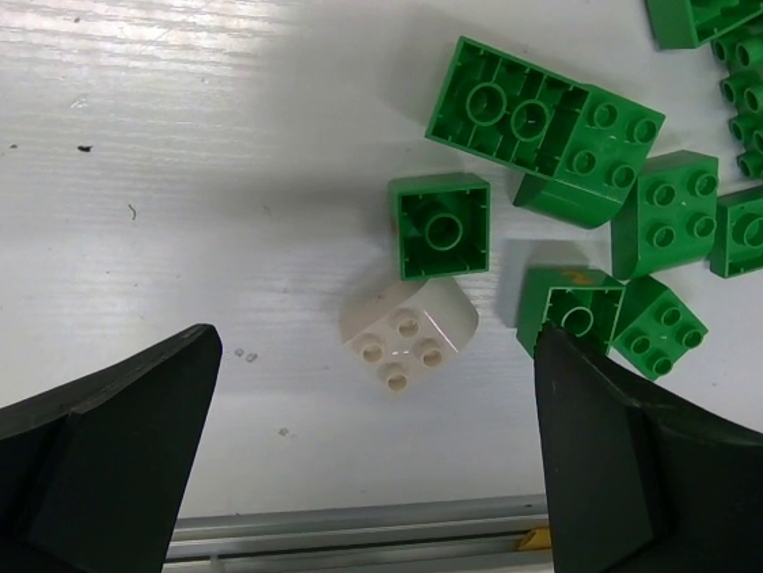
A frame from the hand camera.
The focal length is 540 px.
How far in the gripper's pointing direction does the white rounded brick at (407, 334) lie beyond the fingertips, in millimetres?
27 millimetres

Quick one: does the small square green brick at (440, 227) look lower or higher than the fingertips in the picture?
Higher

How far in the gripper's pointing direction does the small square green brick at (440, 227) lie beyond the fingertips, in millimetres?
51 millimetres

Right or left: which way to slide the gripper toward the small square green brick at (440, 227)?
Right

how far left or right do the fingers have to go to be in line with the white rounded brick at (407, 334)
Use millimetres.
16 millimetres to the right

